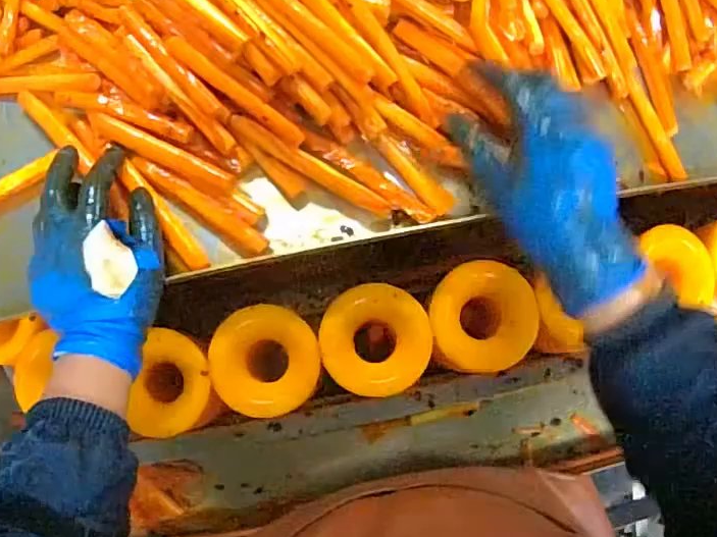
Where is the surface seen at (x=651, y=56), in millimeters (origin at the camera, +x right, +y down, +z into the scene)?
(246, -181, 468)

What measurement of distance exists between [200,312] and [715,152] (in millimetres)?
583

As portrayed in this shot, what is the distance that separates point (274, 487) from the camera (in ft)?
2.09

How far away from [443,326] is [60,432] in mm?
287

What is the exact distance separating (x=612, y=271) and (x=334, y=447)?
1.412 ft

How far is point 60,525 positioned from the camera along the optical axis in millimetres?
294

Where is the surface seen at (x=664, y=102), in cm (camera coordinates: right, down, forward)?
(25.3, -14.1, 46.3)

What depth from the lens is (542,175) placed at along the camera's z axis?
355mm

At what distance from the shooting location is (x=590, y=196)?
0.35 metres

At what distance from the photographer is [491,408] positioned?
0.65 m

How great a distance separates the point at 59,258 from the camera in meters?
0.39

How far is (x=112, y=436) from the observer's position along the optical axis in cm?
35.2

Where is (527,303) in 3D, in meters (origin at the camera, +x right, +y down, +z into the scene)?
(0.129, 0.025, 0.468)

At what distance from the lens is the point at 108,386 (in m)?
0.38

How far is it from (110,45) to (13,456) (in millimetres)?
314

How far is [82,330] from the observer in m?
0.39

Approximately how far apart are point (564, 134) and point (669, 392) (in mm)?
161
